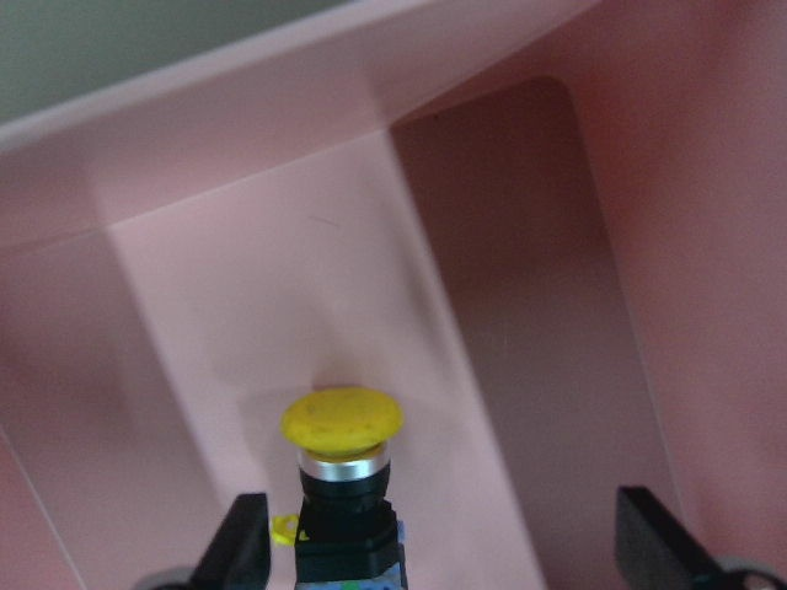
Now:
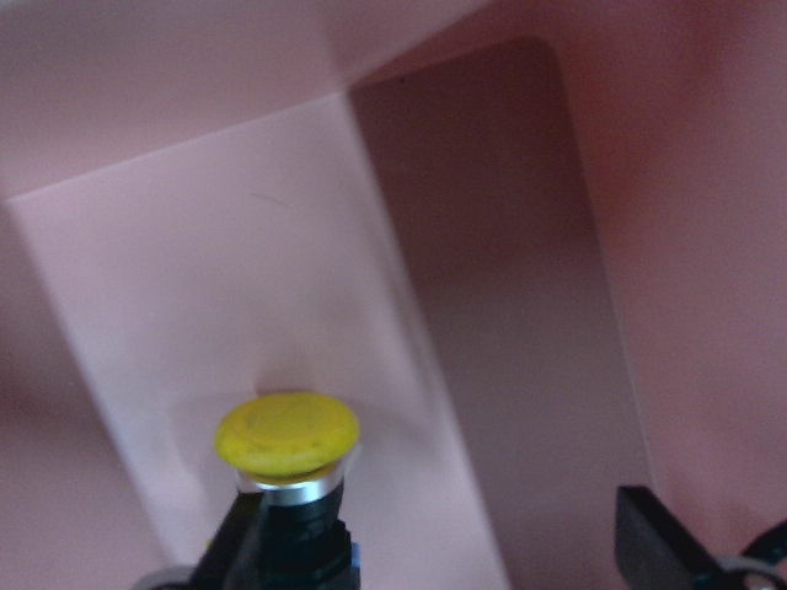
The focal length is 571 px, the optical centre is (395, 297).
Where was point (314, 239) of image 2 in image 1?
[362, 253]
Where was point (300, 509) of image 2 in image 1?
[354, 484]
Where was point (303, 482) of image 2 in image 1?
[355, 460]
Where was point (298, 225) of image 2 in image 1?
[348, 242]
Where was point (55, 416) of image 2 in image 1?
[142, 409]
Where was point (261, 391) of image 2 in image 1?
[316, 387]
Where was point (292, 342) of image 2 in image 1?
[343, 343]
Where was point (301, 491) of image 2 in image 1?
[354, 468]
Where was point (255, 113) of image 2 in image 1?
[312, 148]
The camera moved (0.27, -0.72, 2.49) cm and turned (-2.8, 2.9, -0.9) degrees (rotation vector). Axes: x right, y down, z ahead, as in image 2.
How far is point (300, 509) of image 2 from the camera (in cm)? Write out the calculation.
In image 1: (354, 484)
Lens distortion: small
With the camera's turn undone = (354, 484) rotated by (2.8, -2.9, 0.9) degrees = (323, 454)
Disparity in y = 454 - 509 = -55 px
Pixels from centre = 454 - 297 = 157 px
Depth = (focal length * move down - pixels from centre * move ahead) / disparity = (571 * (-0.72) - 157 * 2.49) / (-55) = (-411.12 - 390.93) / (-55) = -802.05 / (-55) = 14.6 cm
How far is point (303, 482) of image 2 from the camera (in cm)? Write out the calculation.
In image 1: (355, 460)
Lens distortion: small
With the camera's turn undone = (355, 460) rotated by (2.8, -2.9, 0.9) degrees = (324, 430)
Disparity in y = 430 - 482 = -52 px
Pixels from centre = 430 - 297 = 133 px
Depth = (focal length * move down - pixels from centre * move ahead) / disparity = (571 * (-0.72) - 133 * 2.49) / (-52) = (-411.12 - 331.17) / (-52) = -742.29 / (-52) = 14.3 cm
